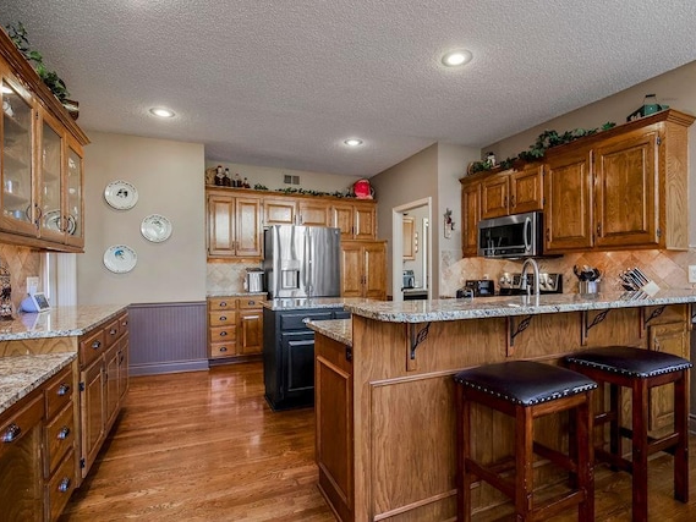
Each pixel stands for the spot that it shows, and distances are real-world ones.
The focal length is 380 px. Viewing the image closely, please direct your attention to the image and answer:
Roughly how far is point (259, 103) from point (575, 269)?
10.7ft

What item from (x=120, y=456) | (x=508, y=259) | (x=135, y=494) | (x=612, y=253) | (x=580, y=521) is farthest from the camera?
(x=508, y=259)

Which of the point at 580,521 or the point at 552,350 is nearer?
the point at 580,521

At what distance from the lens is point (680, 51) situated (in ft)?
8.42

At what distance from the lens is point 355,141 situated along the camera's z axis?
4495mm

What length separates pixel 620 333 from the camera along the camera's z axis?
7.75 ft

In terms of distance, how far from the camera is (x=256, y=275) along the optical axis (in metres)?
5.16

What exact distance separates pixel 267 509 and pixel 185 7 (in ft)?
8.99

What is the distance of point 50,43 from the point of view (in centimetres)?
250

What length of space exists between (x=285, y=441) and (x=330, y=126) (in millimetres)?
3007

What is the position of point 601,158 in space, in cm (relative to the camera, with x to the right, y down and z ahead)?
(205, -83, 306)

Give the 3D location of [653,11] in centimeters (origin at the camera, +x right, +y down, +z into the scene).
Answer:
(176, -143, 216)

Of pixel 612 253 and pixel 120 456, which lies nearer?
pixel 120 456

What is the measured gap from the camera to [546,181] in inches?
140

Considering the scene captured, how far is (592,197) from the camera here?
10.3 feet

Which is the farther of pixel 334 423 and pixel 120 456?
pixel 120 456

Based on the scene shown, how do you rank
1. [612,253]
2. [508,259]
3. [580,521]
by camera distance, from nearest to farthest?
[580,521]
[612,253]
[508,259]

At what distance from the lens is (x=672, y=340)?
8.33 ft

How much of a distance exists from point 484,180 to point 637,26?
2024mm

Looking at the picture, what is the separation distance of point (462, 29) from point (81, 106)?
3.34 meters

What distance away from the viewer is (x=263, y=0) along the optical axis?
2.10 m

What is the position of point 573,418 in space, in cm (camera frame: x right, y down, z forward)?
(124, 87, 207)

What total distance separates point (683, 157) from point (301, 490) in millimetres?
3407
